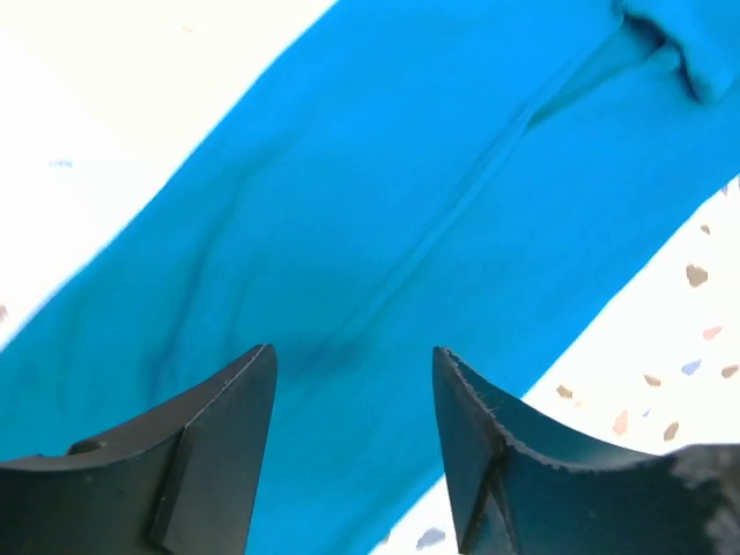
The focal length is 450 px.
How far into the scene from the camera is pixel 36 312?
0.182 meters

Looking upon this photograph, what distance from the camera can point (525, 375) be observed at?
0.795ft

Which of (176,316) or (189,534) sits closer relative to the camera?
(189,534)

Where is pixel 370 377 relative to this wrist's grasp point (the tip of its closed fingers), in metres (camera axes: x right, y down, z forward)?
(0.005, 0.023, 0.075)

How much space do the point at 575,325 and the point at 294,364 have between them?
0.153 m

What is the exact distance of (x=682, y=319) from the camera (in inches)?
10.65

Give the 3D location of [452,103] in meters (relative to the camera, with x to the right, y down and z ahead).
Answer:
(0.037, -0.088, 0.222)

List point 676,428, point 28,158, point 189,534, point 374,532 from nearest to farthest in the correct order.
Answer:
1. point 189,534
2. point 28,158
3. point 374,532
4. point 676,428

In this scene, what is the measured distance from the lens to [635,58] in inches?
9.69

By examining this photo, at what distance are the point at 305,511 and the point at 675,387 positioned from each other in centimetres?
23.0

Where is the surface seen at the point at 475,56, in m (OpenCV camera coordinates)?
(0.049, -0.113, 0.224)

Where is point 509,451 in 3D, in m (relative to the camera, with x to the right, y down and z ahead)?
(0.020, 0.026, 0.069)

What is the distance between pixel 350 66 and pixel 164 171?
0.097m

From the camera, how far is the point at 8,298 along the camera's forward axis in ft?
0.606

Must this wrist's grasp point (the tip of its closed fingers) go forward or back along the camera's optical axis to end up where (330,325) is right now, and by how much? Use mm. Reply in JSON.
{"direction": "forward", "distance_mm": 68}

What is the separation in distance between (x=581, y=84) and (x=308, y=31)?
0.477 feet

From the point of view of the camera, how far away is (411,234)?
22.1 cm

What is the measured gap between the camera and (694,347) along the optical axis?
275 mm

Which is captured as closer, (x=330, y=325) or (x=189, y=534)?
(x=189, y=534)

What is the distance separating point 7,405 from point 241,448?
0.143 meters

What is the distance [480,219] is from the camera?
22.9 cm

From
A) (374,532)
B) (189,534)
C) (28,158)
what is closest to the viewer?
(189,534)

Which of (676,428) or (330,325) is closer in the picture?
(330,325)

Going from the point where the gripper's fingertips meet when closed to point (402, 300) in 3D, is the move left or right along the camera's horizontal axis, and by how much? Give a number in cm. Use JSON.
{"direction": "right", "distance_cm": 2.1}

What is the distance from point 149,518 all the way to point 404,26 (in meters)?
0.222

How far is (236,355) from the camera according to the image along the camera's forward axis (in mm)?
207

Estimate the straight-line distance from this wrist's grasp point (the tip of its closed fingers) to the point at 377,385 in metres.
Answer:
0.081
